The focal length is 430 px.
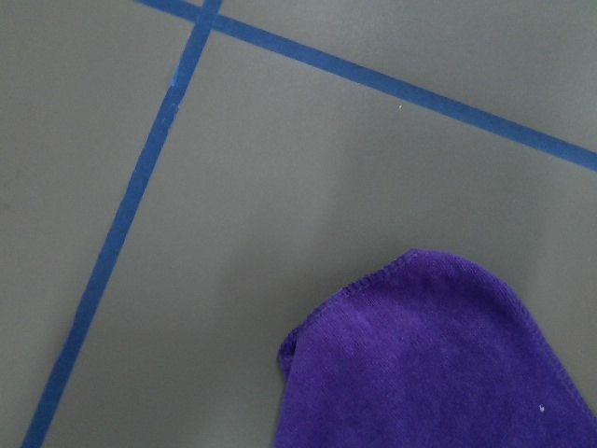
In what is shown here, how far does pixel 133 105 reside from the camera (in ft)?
0.794

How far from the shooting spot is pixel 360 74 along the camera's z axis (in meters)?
0.248

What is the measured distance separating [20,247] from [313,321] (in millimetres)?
164

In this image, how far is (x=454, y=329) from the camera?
0.747ft

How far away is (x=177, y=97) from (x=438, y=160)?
152 mm

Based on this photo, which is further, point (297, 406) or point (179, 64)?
point (179, 64)

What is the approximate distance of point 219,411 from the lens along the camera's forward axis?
231 mm

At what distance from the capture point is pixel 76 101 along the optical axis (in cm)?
24.1

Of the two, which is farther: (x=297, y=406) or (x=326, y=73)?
(x=326, y=73)

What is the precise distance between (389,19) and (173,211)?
16.6cm

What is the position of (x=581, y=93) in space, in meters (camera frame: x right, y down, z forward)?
(0.165, -0.075, 0.251)

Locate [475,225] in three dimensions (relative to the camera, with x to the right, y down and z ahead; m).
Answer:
(0.099, 0.002, 0.243)

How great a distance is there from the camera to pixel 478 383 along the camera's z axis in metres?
0.224

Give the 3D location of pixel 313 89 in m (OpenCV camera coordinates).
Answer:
(0.008, -0.076, 0.246)

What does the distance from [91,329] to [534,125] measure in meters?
0.273

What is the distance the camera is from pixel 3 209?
0.772 ft

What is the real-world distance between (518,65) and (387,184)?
0.105m

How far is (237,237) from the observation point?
0.782ft

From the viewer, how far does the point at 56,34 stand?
24.4 cm

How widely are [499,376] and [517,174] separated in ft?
0.368
